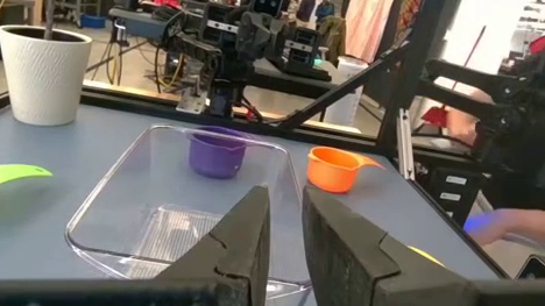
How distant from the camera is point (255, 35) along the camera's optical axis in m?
0.542

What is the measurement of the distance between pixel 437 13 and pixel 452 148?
0.337 meters

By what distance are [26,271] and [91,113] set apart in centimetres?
42.8

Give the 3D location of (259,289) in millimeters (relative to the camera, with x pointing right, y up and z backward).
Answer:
(-3, -25, -72)

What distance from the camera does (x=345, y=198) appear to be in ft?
1.921

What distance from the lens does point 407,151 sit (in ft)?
2.489

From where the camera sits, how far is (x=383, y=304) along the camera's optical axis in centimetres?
5.8

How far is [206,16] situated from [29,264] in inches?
15.83

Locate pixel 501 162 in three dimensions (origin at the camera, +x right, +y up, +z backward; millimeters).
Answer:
(494, -19, -841)

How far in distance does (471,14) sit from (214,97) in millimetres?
4528

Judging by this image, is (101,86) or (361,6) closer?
(101,86)

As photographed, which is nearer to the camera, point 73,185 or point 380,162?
point 73,185

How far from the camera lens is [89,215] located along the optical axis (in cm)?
25.1

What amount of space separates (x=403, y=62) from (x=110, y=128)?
0.569 m

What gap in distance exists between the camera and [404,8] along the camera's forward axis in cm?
435.4

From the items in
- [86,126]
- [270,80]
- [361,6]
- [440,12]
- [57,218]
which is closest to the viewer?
[57,218]

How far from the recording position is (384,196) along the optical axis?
2.040 ft

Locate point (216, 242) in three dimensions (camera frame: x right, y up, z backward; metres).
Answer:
(-0.011, -0.017, -0.071)

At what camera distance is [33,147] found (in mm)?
507

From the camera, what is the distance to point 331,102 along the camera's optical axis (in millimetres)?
763

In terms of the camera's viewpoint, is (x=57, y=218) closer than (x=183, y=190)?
Yes

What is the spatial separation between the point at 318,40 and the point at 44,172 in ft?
1.413

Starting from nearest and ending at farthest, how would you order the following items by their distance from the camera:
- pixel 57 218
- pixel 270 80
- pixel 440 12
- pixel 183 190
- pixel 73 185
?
pixel 57 218 < pixel 73 185 < pixel 183 190 < pixel 440 12 < pixel 270 80
